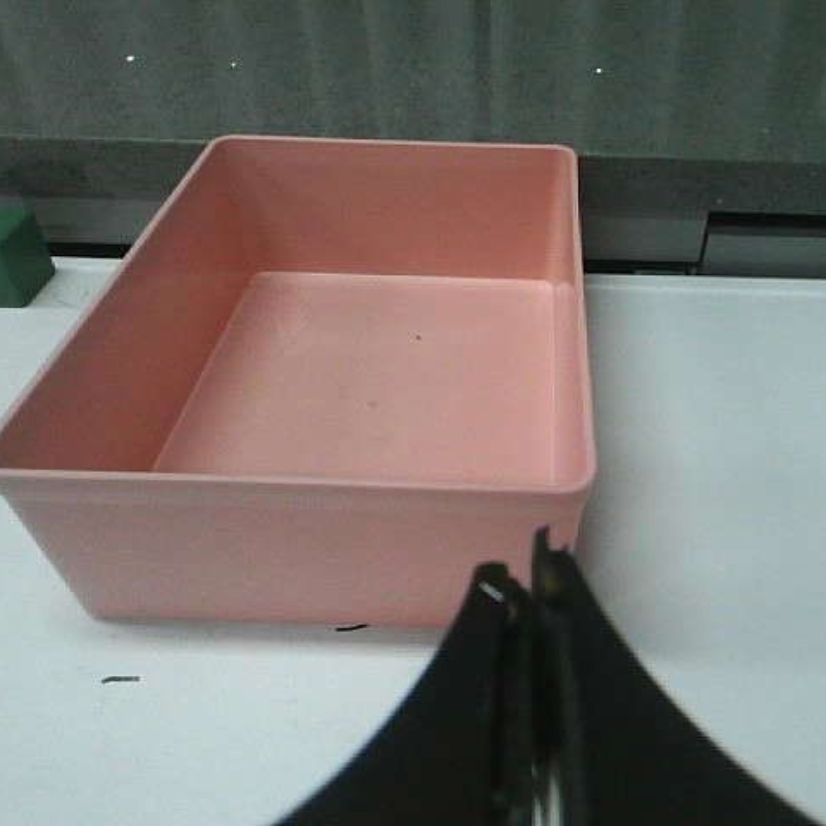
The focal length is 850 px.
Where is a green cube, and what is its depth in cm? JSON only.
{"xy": [11, 265], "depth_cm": 56.6}
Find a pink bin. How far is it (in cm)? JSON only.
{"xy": [317, 405], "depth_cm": 50.1}
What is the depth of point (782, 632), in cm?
38.9
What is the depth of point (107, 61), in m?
0.688
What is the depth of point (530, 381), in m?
0.525
